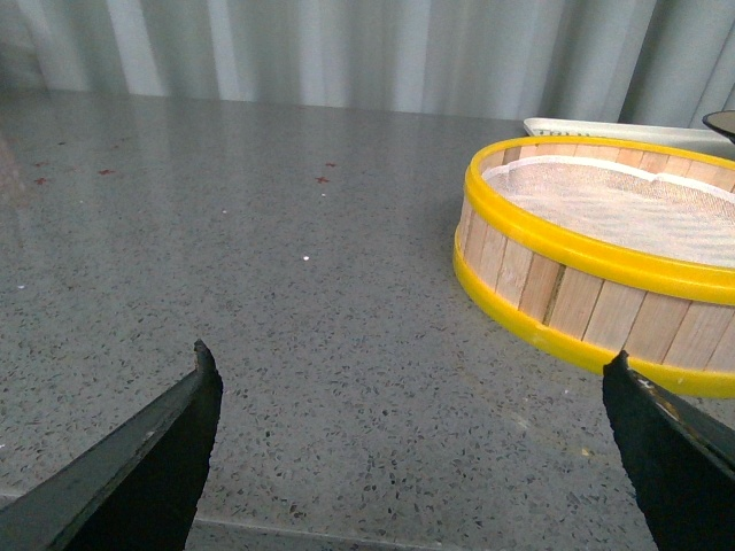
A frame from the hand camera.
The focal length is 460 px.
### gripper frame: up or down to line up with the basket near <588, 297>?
down

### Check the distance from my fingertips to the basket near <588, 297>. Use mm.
153

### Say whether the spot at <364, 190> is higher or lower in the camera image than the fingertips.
higher

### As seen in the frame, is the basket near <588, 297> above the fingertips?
yes

